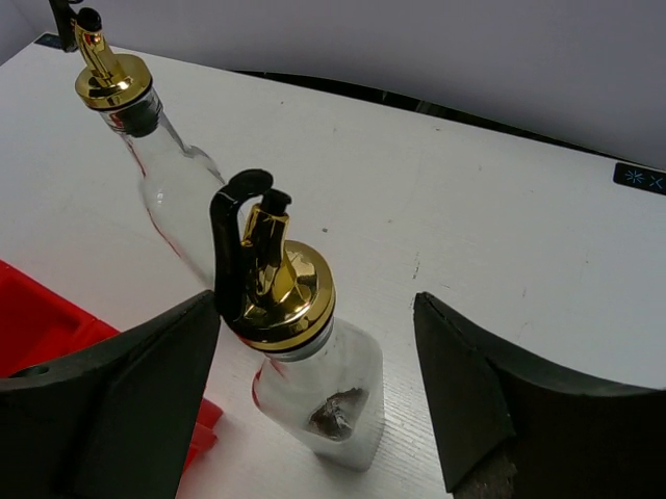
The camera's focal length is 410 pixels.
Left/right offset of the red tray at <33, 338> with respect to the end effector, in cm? left 30.1 cm
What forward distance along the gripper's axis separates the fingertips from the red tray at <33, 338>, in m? about 0.111 m
